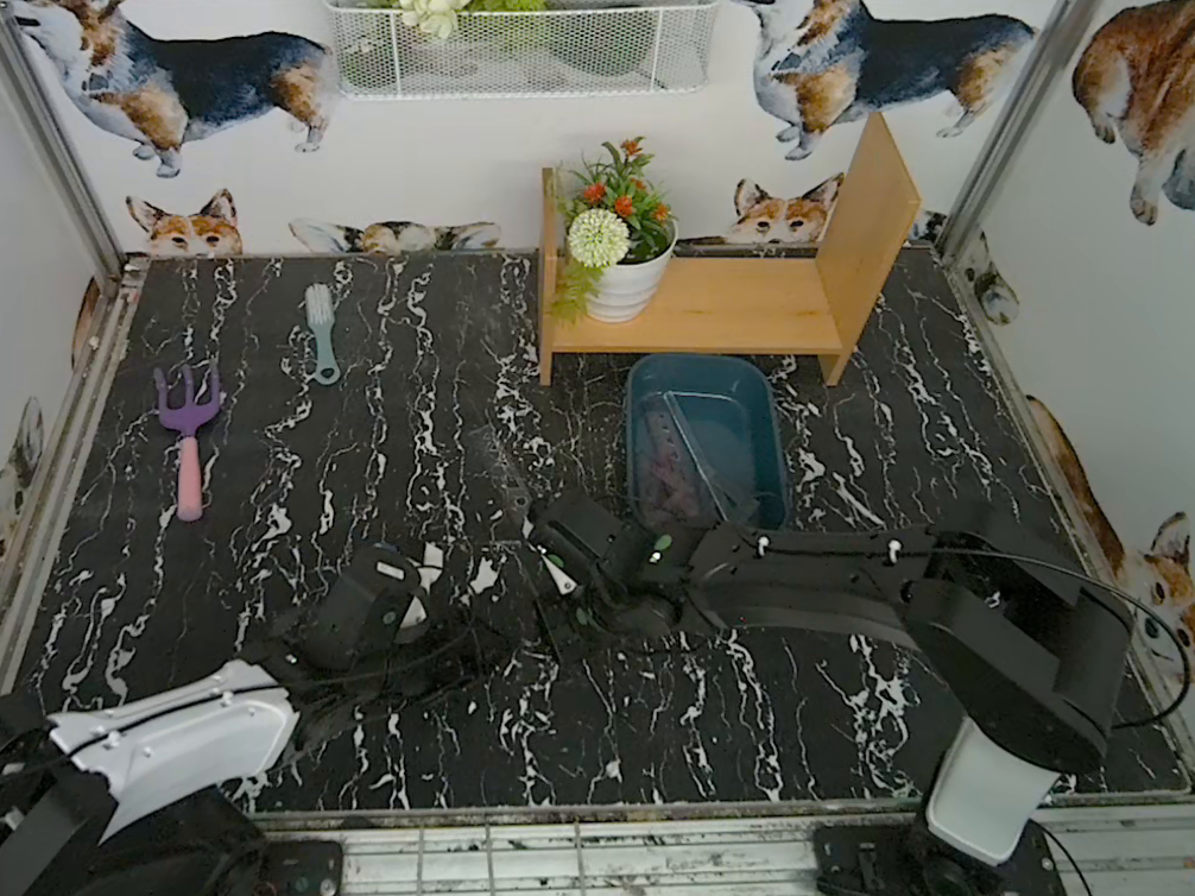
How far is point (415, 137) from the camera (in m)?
1.12
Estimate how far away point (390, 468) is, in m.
1.02
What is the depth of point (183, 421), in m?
1.06
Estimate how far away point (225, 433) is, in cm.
105.8
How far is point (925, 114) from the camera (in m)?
1.11
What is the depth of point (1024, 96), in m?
1.07
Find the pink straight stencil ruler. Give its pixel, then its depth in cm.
(675, 488), 99.8 cm
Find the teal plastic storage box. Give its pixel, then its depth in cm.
(706, 433), 105.6 cm
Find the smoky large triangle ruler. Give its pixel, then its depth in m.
(684, 485), 0.998 m
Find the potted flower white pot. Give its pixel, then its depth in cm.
(618, 235), 93.4 cm
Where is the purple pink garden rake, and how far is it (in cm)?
(190, 486), 99.6 cm
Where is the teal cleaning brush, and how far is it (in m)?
(318, 294), 1.181 m
